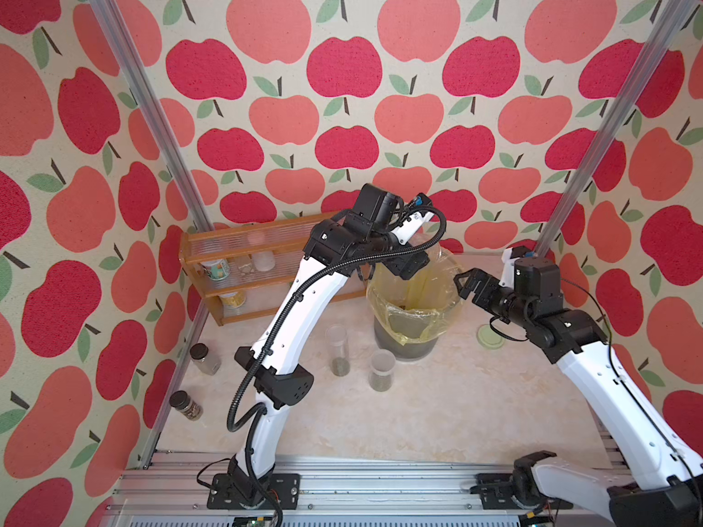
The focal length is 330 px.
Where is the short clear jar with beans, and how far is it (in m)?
(382, 371), 0.827 m
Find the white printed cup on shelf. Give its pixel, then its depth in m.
(216, 270), 0.930 m
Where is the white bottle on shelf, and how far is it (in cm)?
(263, 259), 96.7 cm
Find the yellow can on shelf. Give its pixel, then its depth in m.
(232, 303), 1.044 m
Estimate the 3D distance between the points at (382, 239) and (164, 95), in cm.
72.3
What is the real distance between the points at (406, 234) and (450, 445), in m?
0.544
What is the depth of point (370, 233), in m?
0.521
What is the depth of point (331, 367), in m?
0.929
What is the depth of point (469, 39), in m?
0.786
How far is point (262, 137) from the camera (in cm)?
94.1
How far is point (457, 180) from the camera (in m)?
1.055
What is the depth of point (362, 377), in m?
0.930
